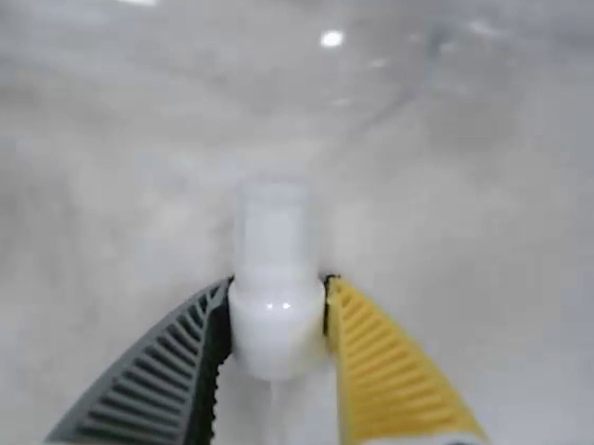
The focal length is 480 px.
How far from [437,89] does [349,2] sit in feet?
0.09

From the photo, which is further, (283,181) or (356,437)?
(283,181)

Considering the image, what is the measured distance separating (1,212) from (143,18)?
0.207 ft

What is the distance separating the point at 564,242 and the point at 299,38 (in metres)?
0.08

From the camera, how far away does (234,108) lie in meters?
0.11

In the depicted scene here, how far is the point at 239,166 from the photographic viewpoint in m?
0.12

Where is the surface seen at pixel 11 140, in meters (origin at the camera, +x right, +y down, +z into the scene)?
(-0.069, -0.020, 0.115)

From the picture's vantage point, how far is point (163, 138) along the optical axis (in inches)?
4.45

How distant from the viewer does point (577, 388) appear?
0.453 ft

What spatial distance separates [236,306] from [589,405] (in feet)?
0.35

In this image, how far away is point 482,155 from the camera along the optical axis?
112 millimetres

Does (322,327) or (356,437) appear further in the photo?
(322,327)

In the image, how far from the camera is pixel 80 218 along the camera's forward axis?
0.12 m

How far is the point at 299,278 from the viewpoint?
11.4 centimetres

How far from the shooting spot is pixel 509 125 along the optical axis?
10.9 cm

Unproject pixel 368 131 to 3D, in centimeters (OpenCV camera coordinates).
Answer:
(1.6, -2.1, 11.0)

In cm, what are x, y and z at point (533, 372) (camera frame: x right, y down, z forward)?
(6.7, 4.2, 13.6)

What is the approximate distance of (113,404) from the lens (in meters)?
0.09

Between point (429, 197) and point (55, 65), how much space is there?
0.09 m

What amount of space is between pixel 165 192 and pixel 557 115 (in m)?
0.09
